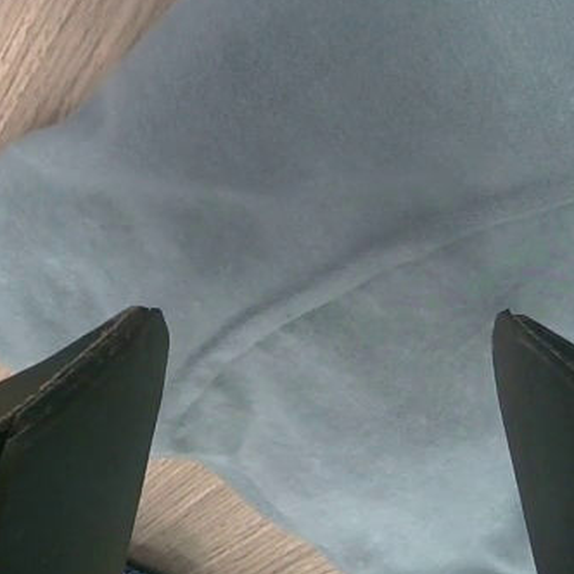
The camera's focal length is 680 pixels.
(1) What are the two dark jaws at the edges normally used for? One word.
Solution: Gripping
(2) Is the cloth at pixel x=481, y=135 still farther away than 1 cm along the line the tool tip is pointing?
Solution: Yes
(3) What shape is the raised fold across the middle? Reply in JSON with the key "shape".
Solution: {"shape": "curved line"}
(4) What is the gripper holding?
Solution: Nothing, its jaws are open
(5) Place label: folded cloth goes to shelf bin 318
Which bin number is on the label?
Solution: The label says bin 318.
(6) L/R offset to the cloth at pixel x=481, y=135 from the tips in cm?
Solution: 3.1 cm to the right
